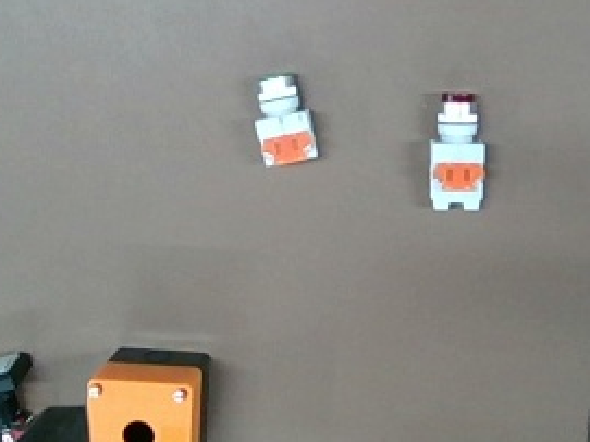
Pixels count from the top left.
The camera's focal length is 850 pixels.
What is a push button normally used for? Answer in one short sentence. It is pressed by hand to switch or trigger something in a machine or circuit.
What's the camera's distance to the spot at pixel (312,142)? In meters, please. Estimated at 0.593 metres.
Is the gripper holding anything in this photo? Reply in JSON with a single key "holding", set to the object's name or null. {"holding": null}
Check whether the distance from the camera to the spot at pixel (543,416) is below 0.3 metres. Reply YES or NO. NO
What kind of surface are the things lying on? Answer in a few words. A plain, flat, brownish-grey surface.
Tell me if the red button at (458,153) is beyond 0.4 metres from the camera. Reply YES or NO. YES
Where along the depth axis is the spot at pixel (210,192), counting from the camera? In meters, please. Roughly 0.632 metres from the viewpoint.
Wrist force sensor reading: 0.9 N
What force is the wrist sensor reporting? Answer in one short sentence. The wrist force sensor reports 0.9 N.
